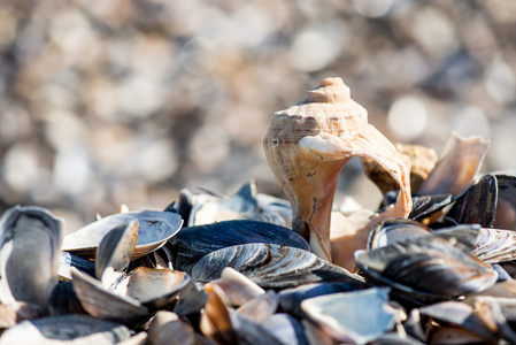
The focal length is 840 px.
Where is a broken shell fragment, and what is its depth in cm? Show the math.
Pixel: (325, 154)
Opposite edges: (323, 258), (330, 78)
Apparent size = √((330 − 323)² + (258 − 78)²) = 180 px
Physical size ≈ 6.5 cm
Depth = focal length × physical size / apparent size = 840 × 6.5 / 180 = 30.3 cm
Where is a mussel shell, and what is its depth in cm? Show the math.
Pixel: (270, 266)
Opposite edges: (198, 262), (360, 280)
Apparent size = √((360 − 198)² + (280 − 262)²) = 163 px
Physical size ≈ 5.6 cm
Depth = focal length × physical size / apparent size = 840 × 5.6 / 163 = 28.9 cm
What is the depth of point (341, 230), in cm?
34.3
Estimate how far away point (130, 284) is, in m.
0.289
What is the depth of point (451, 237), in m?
0.262
